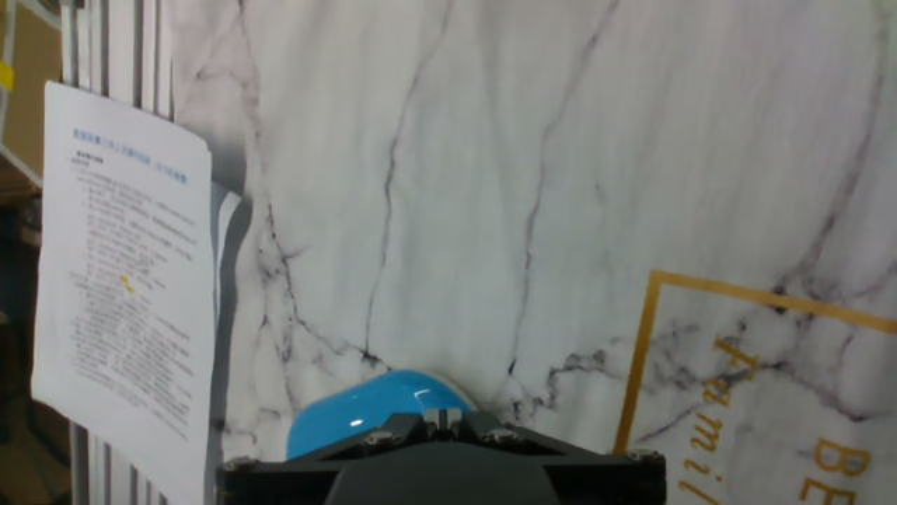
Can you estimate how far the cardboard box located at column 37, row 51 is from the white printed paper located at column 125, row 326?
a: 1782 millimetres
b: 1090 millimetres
b
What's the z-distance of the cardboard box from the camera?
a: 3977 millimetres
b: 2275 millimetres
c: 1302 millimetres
c
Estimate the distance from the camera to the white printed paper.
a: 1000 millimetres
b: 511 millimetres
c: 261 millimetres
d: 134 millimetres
b
